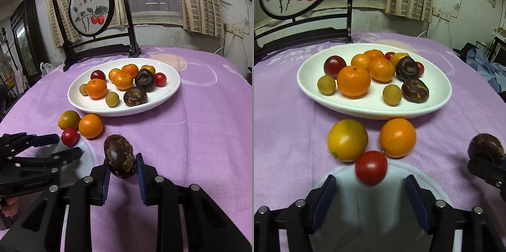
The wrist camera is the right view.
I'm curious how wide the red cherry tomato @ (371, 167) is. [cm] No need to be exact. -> Somewhere near 3 centimetres.
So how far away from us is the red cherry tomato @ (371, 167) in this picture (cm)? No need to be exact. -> Around 11 centimetres.
